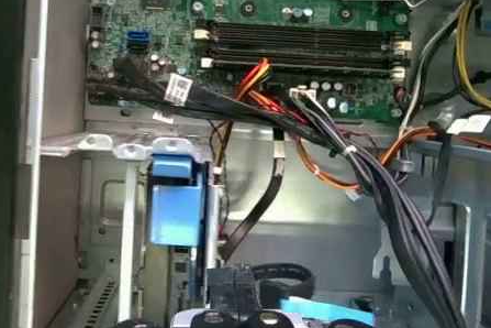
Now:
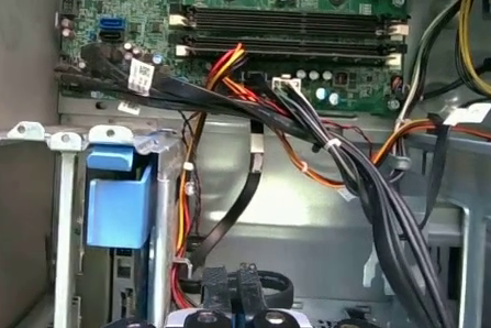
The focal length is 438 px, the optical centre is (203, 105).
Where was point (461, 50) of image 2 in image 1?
[458, 64]
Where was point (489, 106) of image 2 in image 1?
[488, 117]
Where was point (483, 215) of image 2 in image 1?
[484, 213]
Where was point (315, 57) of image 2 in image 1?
[328, 70]
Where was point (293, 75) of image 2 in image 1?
[308, 86]
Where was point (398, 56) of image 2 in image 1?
[402, 70]
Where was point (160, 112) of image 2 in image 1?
[188, 120]
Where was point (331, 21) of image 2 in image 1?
[340, 36]
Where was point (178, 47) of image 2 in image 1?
[204, 60]
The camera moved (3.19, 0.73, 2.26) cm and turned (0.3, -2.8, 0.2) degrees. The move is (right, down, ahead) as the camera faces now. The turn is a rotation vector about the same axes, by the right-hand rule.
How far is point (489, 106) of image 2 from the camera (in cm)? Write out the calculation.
Match in image 1: (488, 117)
Lens distortion: small
With the camera's turn undone = (488, 117) rotated by (-0.3, 2.8, -0.2) degrees = (520, 119)
Shift in x = 520 - 489 = 31 px
Pixels from centre = 520 - 203 = 317 px
Depth = (focal length · move right - pixels from centre · move ahead) / shift = (438 · 3.19 - 317 · 2.26) / 31 = (1397.22 - 716.42) / 31 = 680.8 / 31 = 22.0 cm
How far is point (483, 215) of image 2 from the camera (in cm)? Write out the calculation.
Match in image 1: (484, 213)
Lens distortion: too large to triangulate
Depth by eye ≈ 20.5 cm
